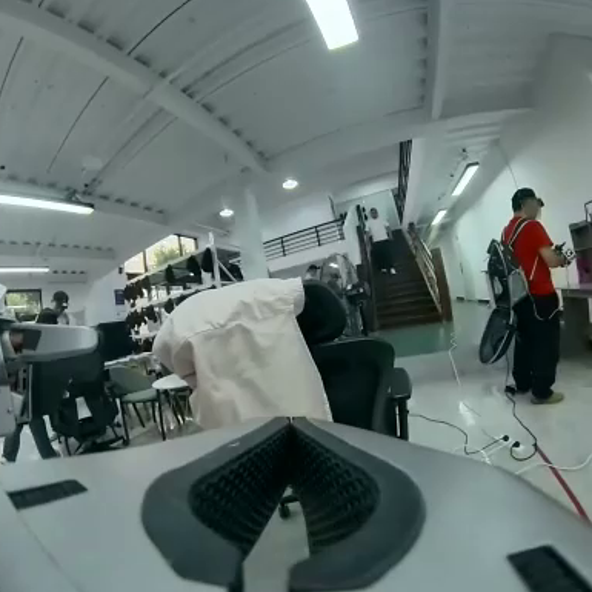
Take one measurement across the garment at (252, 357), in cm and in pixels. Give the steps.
Actual size ≈ 22.6 cm
Edges: (178, 374), (306, 346)
Size in pixels = √((306 − 178)² + (374 − 346)²) = 131 px
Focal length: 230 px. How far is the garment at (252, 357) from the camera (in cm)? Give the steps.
Distance = focal length × actual size / size in pixels = 230 × 22.6 / 131 = 39.7 cm
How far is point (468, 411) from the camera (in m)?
1.439
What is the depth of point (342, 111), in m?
1.966
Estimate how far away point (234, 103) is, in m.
1.674
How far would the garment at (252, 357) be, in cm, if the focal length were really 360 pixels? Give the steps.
Distance = focal length × actual size / size in pixels = 360 × 22.6 / 131 = 62.1 cm
